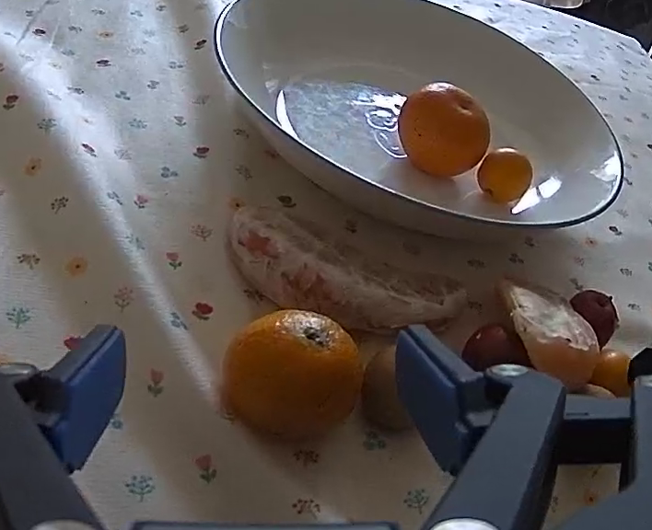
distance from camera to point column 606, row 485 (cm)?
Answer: 21.8 cm.
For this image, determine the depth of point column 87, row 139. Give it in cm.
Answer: 25.8 cm.
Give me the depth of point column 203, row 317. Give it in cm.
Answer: 22.7 cm.
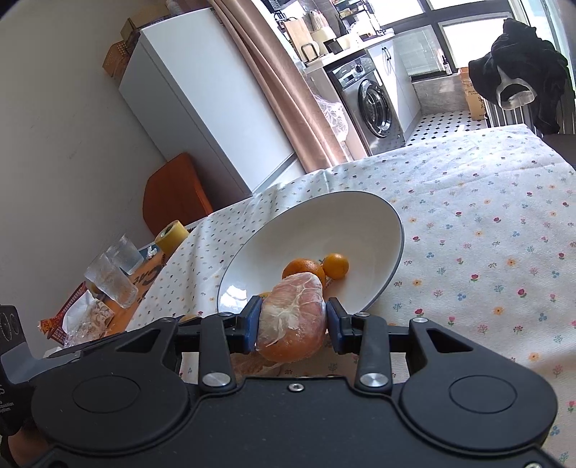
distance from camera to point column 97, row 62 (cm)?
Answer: 92.2 cm.
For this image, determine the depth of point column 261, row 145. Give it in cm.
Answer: 110.4 cm.
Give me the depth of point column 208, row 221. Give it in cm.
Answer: 61.2 cm.
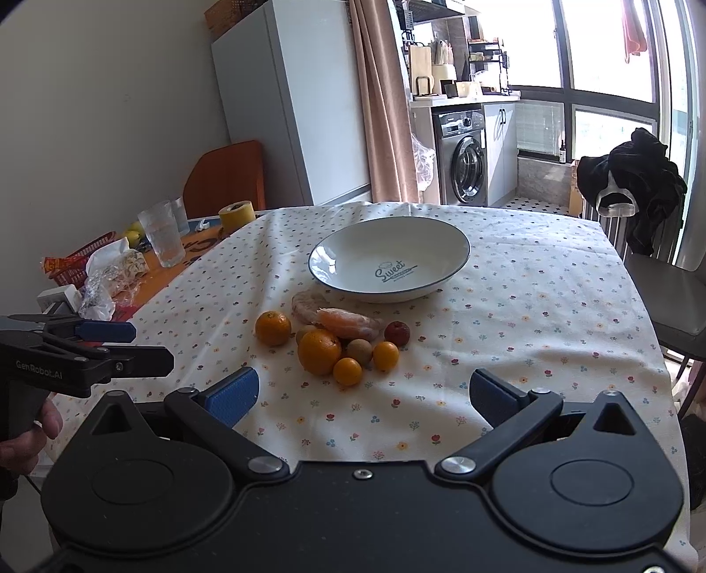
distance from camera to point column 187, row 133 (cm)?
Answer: 120.8 cm.
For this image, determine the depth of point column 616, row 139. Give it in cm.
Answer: 183.0 cm.
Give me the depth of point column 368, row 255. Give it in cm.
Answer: 47.1 cm.
